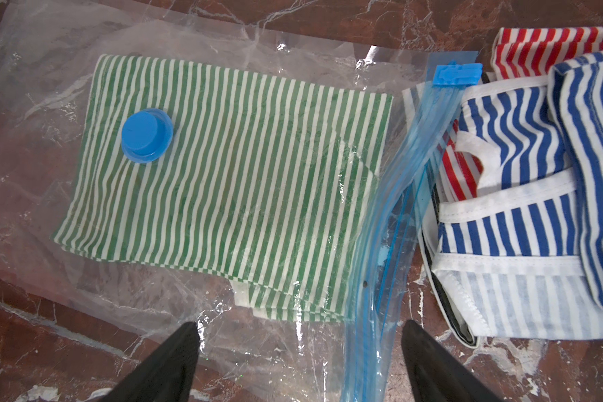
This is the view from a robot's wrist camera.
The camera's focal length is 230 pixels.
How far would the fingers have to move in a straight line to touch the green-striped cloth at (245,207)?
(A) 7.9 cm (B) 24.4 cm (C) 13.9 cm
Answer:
(C)
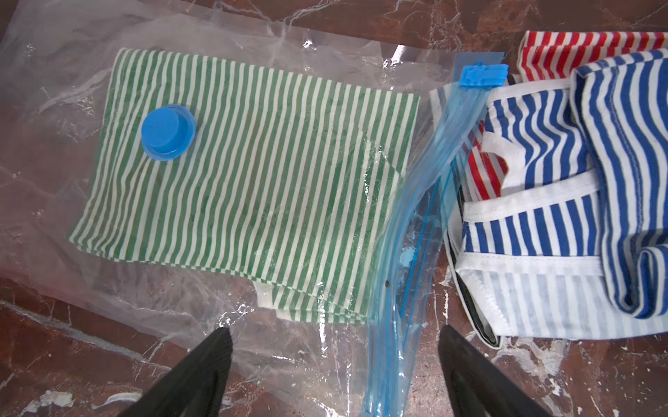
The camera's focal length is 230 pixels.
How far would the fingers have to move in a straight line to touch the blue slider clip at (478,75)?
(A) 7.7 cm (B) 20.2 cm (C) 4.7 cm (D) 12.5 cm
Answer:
(B)
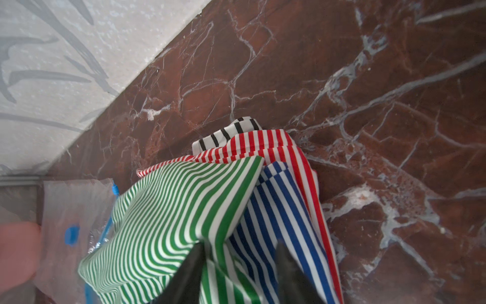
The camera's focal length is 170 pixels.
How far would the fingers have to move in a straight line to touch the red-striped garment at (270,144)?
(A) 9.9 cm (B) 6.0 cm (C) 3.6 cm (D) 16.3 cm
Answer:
(A)
